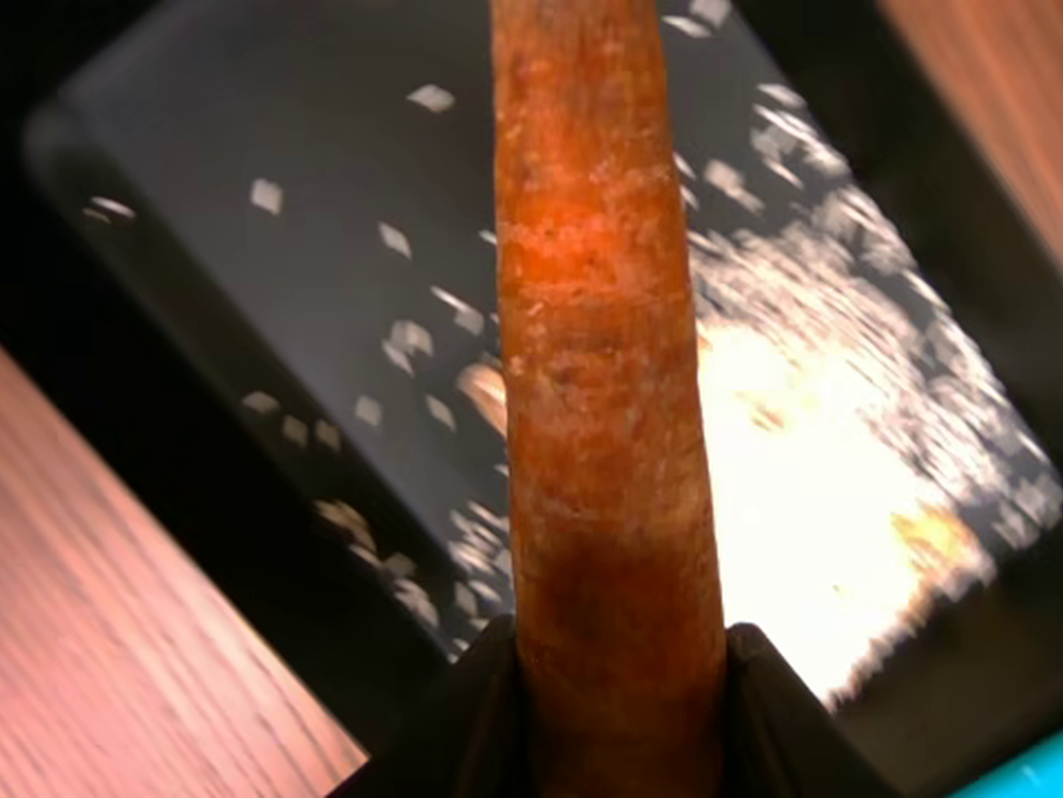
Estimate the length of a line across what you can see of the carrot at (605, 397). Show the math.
Physical span: about 2.3 cm
Endpoints: (508, 403), (696, 392)
Span in pixels = sqrt((696 - 508)^2 + (403 - 392)^2) = 188 px
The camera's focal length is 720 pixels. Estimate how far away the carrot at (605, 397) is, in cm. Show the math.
Depth = focal length * physical span / span in pixels = 720 * 2.3 / 188 = 8.8 cm
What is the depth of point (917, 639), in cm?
19.9
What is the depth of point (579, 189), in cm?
8.4
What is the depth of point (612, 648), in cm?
7.9
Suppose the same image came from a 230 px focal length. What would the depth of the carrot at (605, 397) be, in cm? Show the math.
Depth = focal length * physical span / span in pixels = 230 * 2.3 / 188 = 2.8 cm
